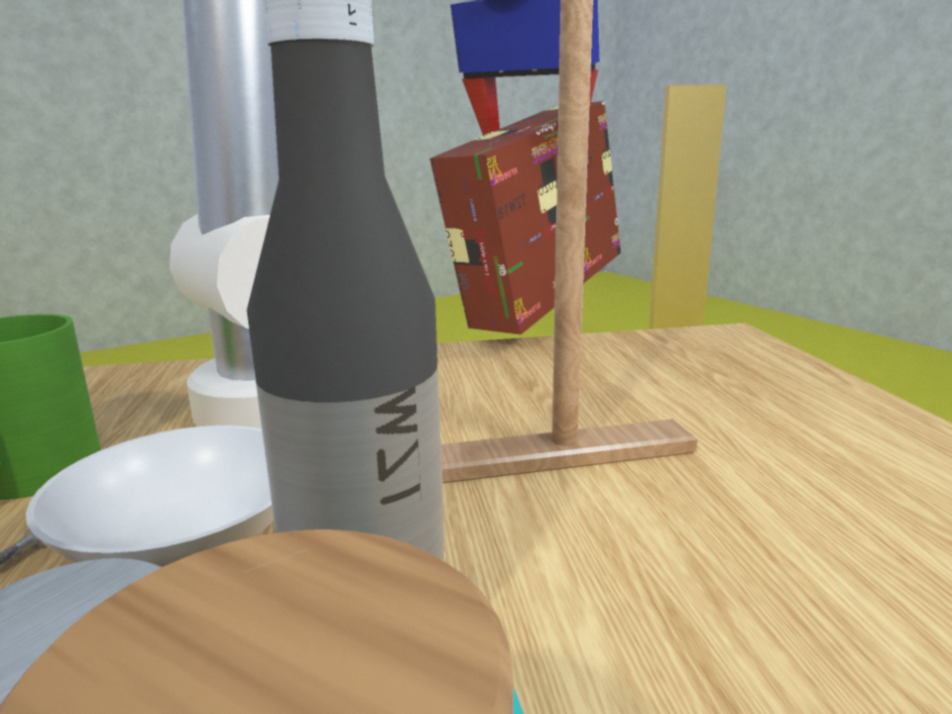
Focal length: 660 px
| depth to the bowl at pixel (157, 497) | 0.356 metres. |
| farther from lens, the box at pixel (520, 217) or the bottle at pixel (341, 299) | The box. |
| real distance the bottle at pixel (341, 299) to the box at pixel (520, 217) | 0.394 metres. |
| the surface at (585, 560) camera range | 0.309 metres. |
